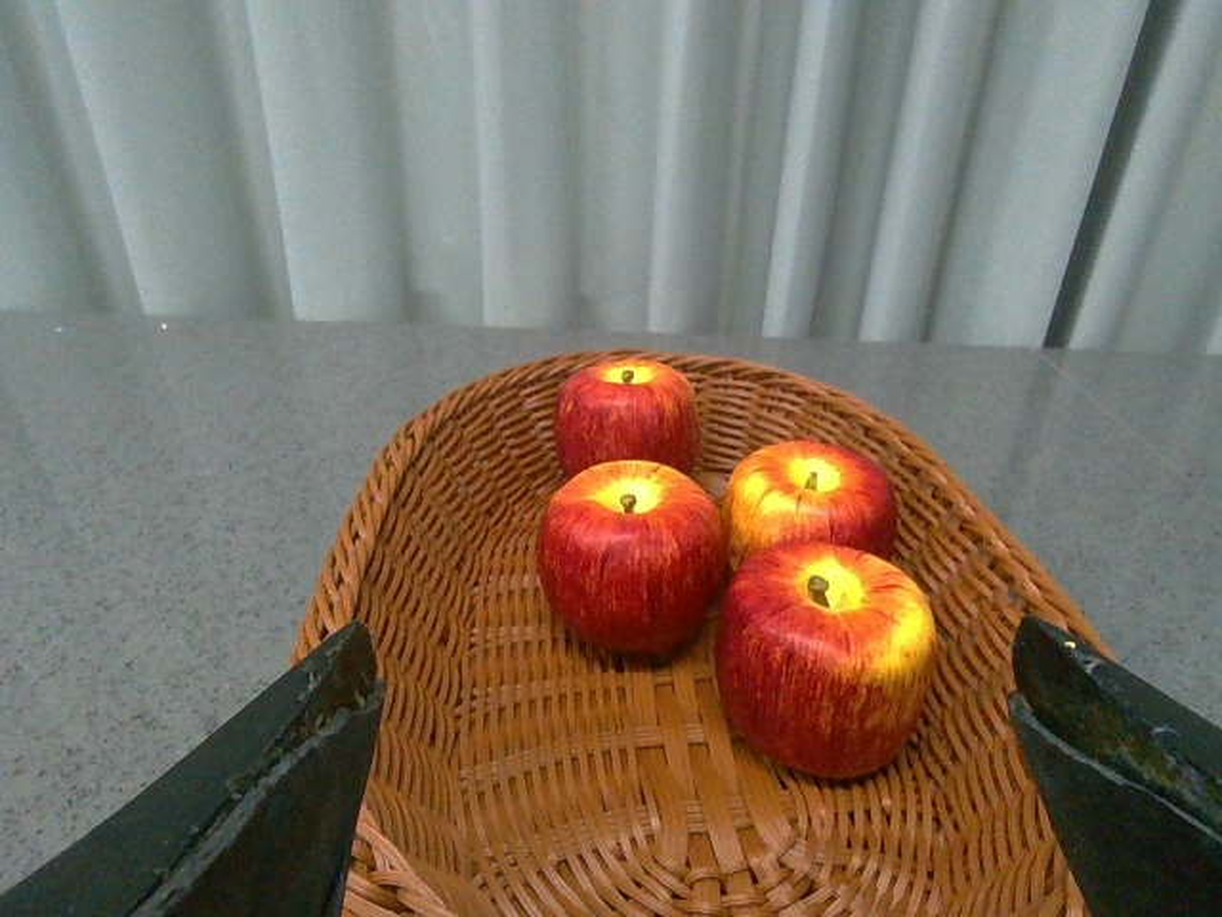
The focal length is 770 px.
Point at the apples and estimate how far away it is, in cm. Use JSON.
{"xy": [631, 556], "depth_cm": 26.1}
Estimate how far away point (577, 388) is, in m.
0.353
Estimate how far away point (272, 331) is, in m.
0.644
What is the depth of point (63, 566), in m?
0.356
